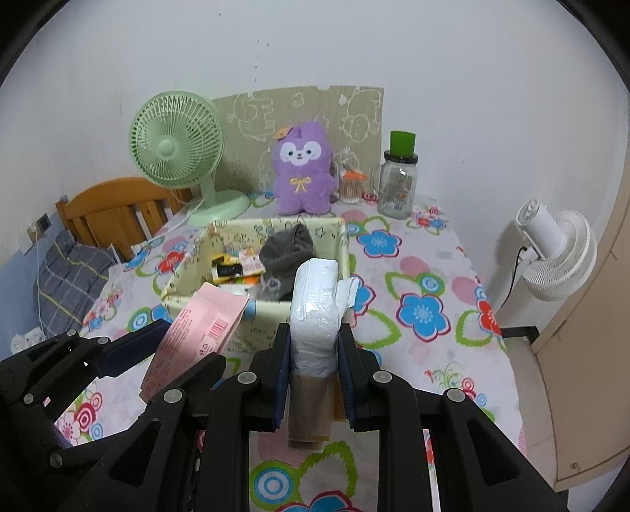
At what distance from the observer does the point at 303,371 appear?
0.337 feet

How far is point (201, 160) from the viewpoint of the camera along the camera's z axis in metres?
0.401

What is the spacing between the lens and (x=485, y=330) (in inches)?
10.85

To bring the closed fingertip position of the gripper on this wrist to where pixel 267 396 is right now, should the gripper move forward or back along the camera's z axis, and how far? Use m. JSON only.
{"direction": "back", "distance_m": 0.057}

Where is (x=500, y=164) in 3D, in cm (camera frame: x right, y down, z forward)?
(52.3, -29.5, 47.7)

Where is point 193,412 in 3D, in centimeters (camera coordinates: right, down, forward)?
(-3.9, 4.7, 6.2)

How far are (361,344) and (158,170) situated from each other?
48.9 cm

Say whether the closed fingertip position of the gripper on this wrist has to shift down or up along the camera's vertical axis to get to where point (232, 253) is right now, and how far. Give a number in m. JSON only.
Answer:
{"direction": "up", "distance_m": 0.059}

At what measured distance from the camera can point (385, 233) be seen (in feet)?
1.516

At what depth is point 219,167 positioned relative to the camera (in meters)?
0.617

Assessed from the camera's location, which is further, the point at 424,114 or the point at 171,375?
the point at 424,114

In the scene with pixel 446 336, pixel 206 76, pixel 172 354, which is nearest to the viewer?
pixel 172 354

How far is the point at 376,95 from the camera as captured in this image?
1.463 ft

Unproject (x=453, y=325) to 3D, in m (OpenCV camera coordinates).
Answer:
(0.194, 0.077, 0.290)

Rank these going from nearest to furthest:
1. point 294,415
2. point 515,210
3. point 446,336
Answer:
1. point 294,415
2. point 446,336
3. point 515,210

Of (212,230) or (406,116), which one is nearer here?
(212,230)

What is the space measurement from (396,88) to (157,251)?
2.184 ft

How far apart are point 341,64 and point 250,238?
45.9cm

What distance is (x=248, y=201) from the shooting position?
588 mm

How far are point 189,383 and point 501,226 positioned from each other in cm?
85.3

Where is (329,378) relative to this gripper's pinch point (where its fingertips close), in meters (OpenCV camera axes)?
(0.006, 0.014, -0.025)

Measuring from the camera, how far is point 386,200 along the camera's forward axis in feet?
1.593

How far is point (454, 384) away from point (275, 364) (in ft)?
0.815

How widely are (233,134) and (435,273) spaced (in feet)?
1.910

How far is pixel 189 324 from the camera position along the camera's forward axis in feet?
0.430

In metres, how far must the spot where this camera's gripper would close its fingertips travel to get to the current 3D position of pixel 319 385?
0.032

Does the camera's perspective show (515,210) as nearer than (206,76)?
No
